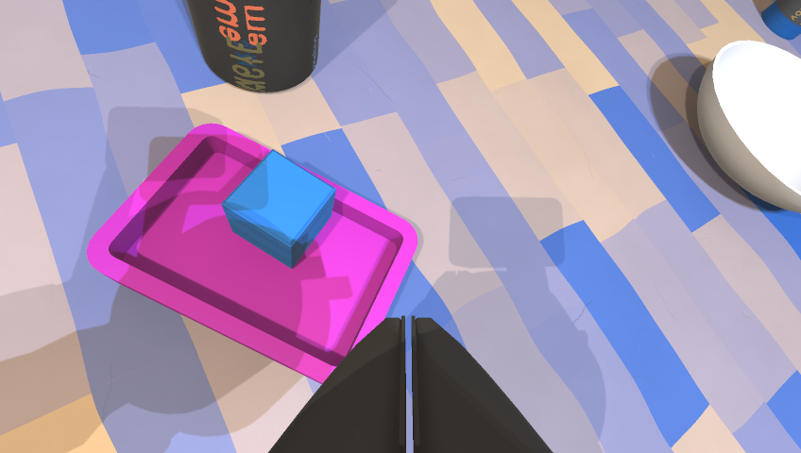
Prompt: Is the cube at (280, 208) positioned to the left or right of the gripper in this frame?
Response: left

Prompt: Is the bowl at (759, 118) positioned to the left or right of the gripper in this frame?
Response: right

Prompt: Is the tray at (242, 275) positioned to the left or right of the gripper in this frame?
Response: left

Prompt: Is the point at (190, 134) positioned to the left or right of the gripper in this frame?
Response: left

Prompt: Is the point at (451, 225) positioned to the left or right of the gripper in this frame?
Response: right

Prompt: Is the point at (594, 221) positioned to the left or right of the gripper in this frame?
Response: right

